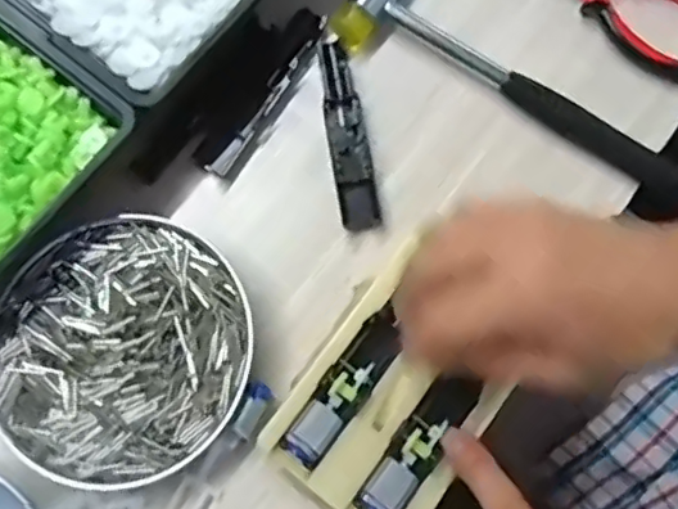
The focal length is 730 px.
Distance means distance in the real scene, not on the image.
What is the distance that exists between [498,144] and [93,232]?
0.233 metres

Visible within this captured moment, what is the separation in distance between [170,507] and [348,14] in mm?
292

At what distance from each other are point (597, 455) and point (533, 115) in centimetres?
22.8

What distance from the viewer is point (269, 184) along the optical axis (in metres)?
0.429

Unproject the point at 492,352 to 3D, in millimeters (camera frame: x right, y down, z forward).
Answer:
(66, 42, 316)

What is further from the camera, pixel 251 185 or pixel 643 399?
pixel 643 399

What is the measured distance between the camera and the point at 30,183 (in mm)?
379

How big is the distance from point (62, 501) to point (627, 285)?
292 mm

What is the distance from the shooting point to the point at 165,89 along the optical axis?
392 mm

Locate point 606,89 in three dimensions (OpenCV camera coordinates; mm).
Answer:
(173, -107, 460)

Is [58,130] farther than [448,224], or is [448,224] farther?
[58,130]

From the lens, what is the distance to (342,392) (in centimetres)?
37.7

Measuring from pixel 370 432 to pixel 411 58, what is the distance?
8.62 inches

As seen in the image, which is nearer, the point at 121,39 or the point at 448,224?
the point at 448,224

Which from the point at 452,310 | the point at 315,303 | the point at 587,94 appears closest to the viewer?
the point at 452,310

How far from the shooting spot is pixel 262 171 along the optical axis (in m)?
0.432

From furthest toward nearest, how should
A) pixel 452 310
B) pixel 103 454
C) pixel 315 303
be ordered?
pixel 315 303 > pixel 103 454 > pixel 452 310

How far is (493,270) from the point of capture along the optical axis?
305 millimetres

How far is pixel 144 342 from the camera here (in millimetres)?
386

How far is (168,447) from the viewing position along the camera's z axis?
1.229ft

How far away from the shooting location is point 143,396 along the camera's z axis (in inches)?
14.98

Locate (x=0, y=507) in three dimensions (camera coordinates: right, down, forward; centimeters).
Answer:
(-16.5, 12.2, 37.5)

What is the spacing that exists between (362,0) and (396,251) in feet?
0.508
